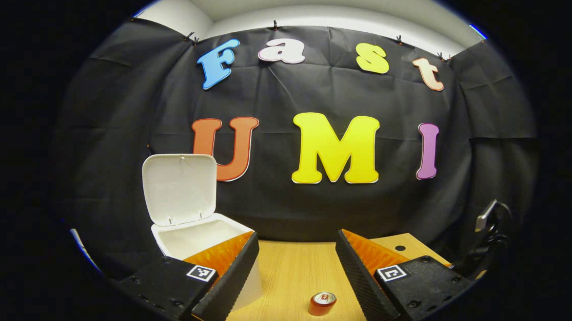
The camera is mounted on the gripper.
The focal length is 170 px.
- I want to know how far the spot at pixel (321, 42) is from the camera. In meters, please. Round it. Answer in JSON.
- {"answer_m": 0.58}
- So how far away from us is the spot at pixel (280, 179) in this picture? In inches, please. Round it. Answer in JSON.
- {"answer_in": 25}
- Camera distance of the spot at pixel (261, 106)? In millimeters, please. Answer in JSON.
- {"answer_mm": 636}
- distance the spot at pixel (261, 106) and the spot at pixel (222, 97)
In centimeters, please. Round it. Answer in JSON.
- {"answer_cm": 20}
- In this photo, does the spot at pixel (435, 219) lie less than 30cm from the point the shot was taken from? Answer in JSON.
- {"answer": false}
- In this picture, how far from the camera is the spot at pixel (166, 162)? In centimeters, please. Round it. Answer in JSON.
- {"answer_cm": 30}
